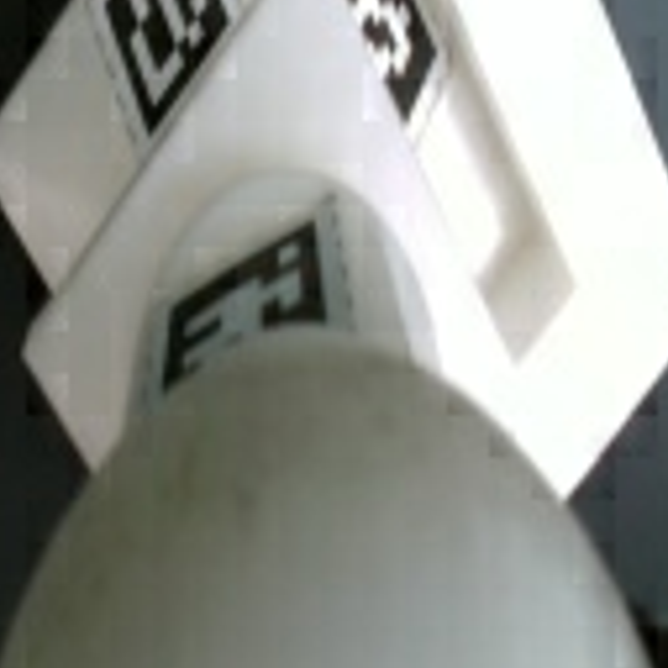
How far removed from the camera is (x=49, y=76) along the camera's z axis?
0.541ft

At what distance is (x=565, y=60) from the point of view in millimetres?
159

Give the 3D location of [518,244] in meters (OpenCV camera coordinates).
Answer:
(0.039, -0.011, 0.184)

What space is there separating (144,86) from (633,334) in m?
0.101

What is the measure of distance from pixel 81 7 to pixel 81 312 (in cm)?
5.6

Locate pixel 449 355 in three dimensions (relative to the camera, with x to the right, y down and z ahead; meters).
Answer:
(0.018, 0.002, 0.132)

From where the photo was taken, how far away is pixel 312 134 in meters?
0.120

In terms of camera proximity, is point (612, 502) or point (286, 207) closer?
point (286, 207)

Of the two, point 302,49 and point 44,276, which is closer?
point 302,49

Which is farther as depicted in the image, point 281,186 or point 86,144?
point 86,144

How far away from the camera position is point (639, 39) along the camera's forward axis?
19.2 centimetres

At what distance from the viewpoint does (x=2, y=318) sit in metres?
0.185

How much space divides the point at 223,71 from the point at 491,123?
7.8 centimetres

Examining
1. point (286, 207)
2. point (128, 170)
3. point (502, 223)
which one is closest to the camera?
point (286, 207)

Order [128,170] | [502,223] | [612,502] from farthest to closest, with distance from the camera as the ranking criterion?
[612,502] > [502,223] > [128,170]

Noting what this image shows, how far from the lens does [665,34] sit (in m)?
0.193

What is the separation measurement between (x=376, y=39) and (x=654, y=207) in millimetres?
57

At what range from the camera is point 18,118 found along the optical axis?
0.546ft

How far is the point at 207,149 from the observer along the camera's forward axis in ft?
0.391

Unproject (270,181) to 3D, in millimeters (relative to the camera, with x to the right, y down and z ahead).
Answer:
(-9, -12, 118)

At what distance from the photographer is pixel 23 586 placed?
200 millimetres

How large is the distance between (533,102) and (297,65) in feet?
0.197
